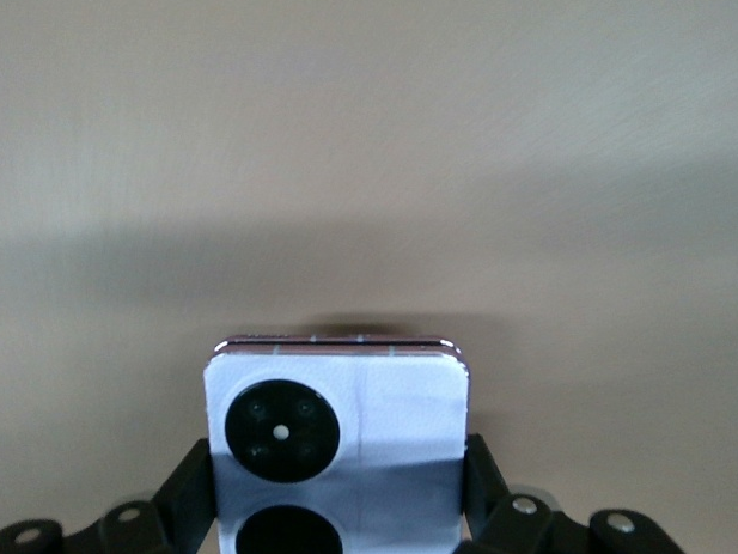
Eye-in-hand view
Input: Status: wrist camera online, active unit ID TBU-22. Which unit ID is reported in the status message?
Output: TBU-22
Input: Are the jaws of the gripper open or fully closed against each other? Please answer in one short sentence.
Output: The jaws are open, with a gap between them.
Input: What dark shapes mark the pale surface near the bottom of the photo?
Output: Two black circles
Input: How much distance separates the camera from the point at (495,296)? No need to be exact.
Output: 17 centimeters
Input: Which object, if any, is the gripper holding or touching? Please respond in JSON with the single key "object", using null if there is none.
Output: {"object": "phone"}
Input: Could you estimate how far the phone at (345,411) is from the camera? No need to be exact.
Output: 13 centimeters
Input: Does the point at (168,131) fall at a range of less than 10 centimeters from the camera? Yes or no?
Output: no
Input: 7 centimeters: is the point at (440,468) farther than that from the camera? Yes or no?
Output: yes
